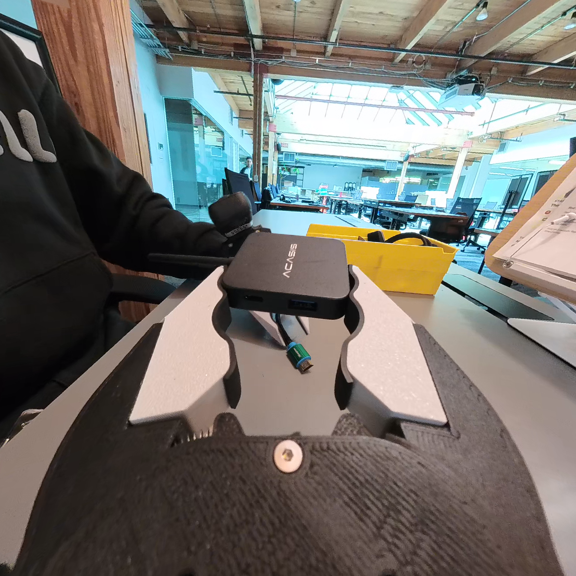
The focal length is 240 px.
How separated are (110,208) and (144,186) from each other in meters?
0.072

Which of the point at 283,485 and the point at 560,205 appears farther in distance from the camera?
the point at 560,205

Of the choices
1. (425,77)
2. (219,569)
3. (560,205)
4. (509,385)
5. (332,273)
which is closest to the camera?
(219,569)

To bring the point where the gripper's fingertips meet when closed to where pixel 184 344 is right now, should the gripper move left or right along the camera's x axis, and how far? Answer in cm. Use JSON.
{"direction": "left", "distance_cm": 3.4}

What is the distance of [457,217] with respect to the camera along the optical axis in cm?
314.5

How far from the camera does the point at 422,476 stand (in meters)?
0.047

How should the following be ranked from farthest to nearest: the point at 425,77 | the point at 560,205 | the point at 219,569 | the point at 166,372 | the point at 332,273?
the point at 425,77 → the point at 560,205 → the point at 332,273 → the point at 166,372 → the point at 219,569

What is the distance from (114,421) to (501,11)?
5983 millimetres

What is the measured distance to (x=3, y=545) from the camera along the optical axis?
12.6cm

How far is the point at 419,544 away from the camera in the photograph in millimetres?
39

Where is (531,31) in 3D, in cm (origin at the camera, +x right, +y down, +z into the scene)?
(371.6, -390.9, 368.9)

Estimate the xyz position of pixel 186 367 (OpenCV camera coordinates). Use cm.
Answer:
(-3.0, 2.4, 7.2)

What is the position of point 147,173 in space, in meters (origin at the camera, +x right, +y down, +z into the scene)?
(-0.524, -0.425, 0.898)

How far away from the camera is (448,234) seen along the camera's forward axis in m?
3.446

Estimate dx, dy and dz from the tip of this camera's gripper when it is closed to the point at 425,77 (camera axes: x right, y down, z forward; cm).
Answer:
(253.6, -386.6, 430.3)

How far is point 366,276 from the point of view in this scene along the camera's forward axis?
0.118 m

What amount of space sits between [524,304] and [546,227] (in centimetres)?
23.8

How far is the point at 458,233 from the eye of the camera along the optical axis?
342.9 cm

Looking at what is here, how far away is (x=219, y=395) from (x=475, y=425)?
66 millimetres

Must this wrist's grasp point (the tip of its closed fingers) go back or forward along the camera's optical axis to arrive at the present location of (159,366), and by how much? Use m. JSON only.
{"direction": "back", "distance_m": 0.080}

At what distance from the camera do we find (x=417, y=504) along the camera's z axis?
0.043 metres

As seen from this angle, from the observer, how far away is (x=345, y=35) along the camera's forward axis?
13.559ft

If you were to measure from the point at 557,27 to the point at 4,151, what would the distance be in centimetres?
655.2

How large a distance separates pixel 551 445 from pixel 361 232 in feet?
1.811

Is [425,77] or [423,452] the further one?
[425,77]

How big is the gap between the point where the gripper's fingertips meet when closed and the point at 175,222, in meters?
0.342
